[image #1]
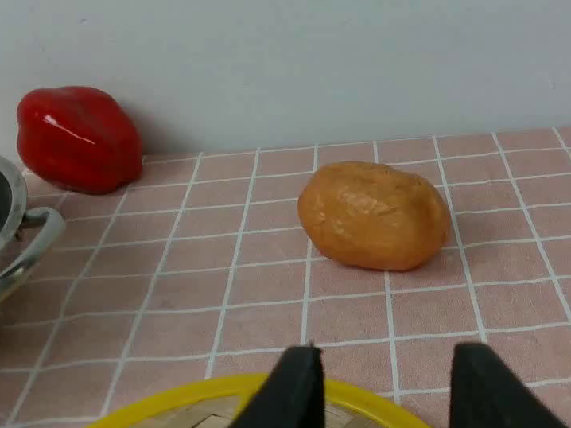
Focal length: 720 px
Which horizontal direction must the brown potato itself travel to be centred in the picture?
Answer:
Left.
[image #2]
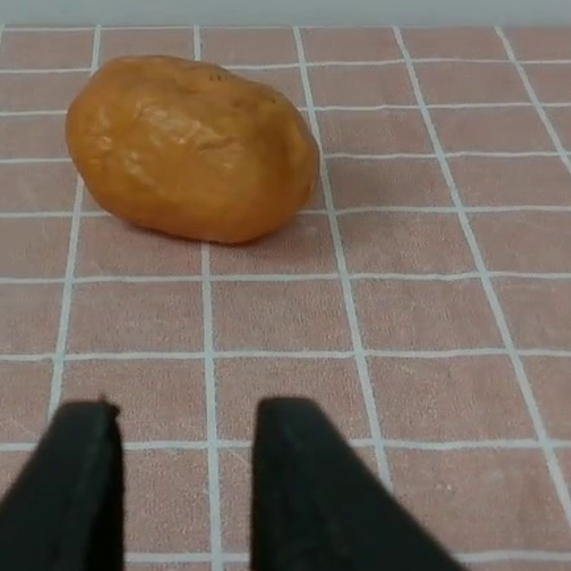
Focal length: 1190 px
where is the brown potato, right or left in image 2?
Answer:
Left.
